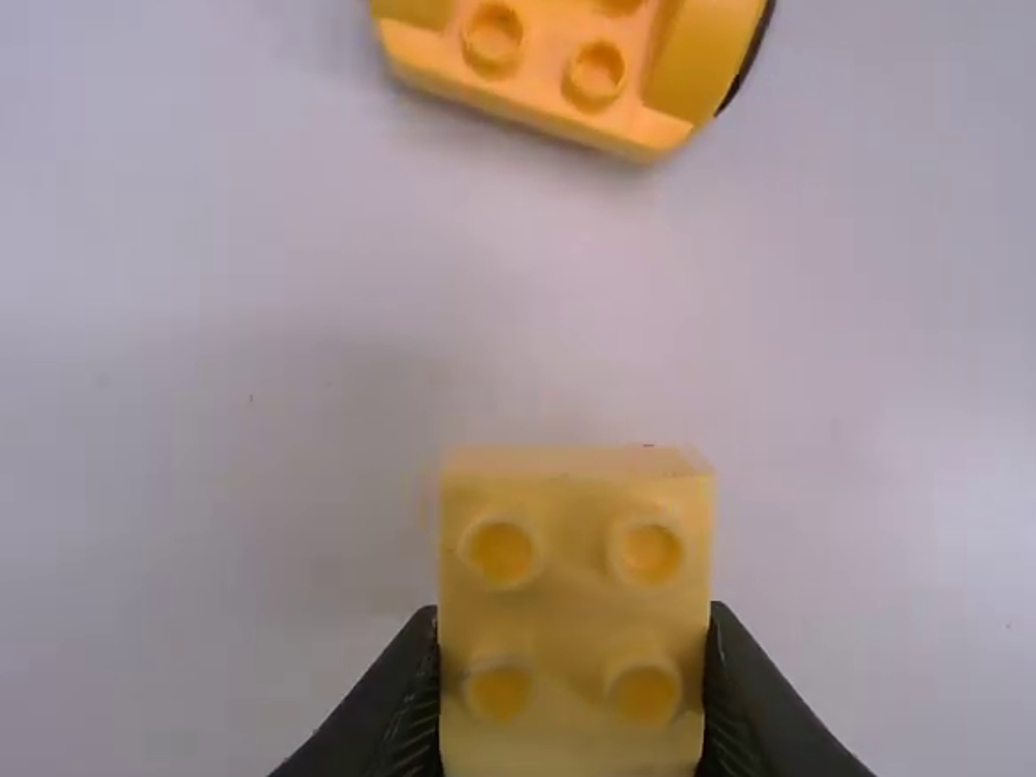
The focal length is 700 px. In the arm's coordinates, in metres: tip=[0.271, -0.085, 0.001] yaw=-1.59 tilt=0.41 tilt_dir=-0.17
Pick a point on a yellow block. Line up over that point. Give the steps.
Yellow block: pixel (574, 575)
Going straight down, the gripper lands at: (559, 646)
Offset right in the picture ≈ 0.001 m
Offset up in the picture ≈ 0.015 m
Picture right, in the arm's axes = (cos(yaw), sin(yaw)) = (cos(-1.59), sin(-1.59)) = (-0.019, -1.000)
Picture up, in the arm's axes = (-sin(yaw), cos(yaw)) = (1.000, -0.019)
Move = offset right · picture right + offset up · picture up = 0.001 · (-0.019, -1.000) + 0.015 · (1.000, -0.019) = (0.015, -0.001) m
Goal = tip + move = (0.271, -0.085) + (0.015, -0.001) = (0.286, -0.086) m
Distance to move = √(0.015² + (-0.001)²) = 0.015 m
Lined up to begin with (within 0.02 m)? 0.015 < 0.02, so yes
